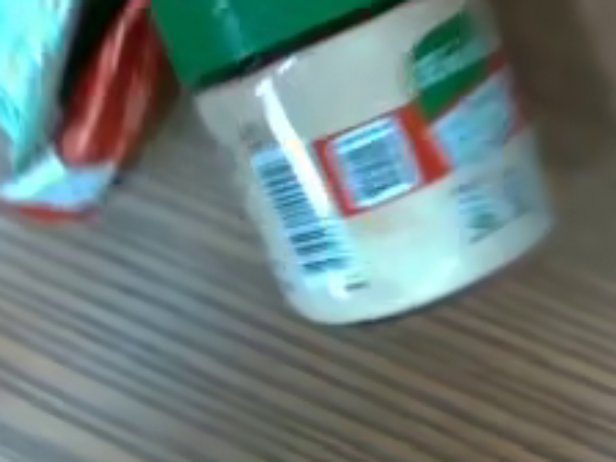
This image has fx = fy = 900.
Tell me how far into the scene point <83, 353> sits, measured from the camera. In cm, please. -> About 30.0 centimeters.
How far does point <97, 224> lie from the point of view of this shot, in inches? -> About 11.0 inches.
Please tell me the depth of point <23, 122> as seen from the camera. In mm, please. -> About 234 millimeters.
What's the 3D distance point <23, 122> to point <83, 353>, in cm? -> About 9.6 centimeters.
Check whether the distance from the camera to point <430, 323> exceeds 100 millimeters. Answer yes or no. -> Yes.
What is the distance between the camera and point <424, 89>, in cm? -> About 17.2 centimeters.
